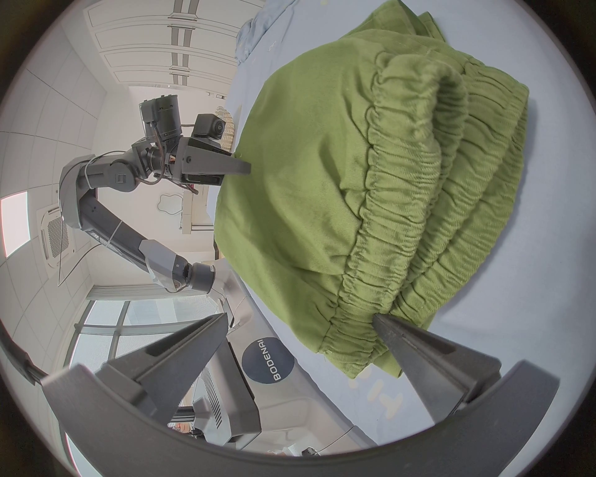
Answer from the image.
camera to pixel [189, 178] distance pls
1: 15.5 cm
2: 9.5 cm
1: 15.5 cm

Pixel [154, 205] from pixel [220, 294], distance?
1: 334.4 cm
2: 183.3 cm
1: 334.4 cm

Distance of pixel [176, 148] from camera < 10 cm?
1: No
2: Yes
1: No

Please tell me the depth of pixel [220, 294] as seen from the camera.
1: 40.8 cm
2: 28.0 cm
1: 40.8 cm

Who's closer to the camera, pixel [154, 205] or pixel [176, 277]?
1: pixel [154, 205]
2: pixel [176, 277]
2: pixel [176, 277]

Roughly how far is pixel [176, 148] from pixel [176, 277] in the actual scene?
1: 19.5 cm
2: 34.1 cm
2: 34.1 cm

